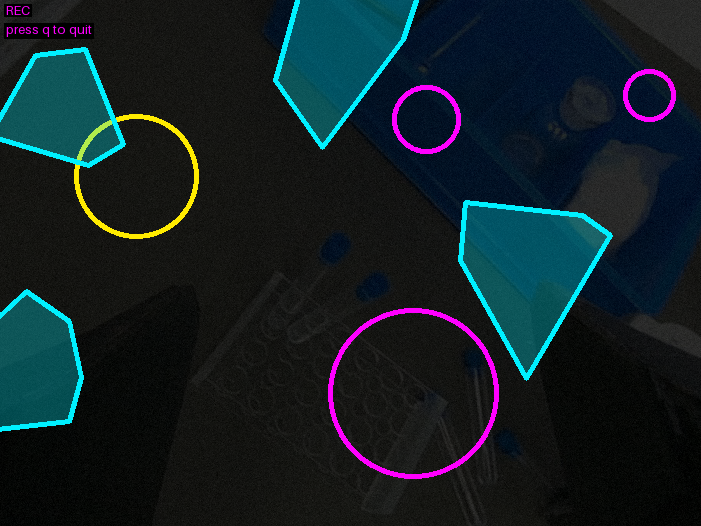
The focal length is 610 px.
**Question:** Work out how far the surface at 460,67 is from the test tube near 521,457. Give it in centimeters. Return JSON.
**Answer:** {"estimate_cm": 31.9}

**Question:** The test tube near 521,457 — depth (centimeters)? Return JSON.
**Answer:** {"estimate_cm": 41.9}

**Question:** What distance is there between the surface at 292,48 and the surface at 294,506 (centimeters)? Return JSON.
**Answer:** {"estimate_cm": 31.5}

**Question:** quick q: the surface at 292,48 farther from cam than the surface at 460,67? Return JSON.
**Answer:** {"estimate": false}

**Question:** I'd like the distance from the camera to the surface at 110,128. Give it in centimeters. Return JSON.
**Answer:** {"estimate_cm": 39.0}

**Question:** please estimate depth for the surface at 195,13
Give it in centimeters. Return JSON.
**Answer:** {"estimate_cm": 44.2}

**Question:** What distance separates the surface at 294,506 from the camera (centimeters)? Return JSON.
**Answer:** {"estimate_cm": 35.7}

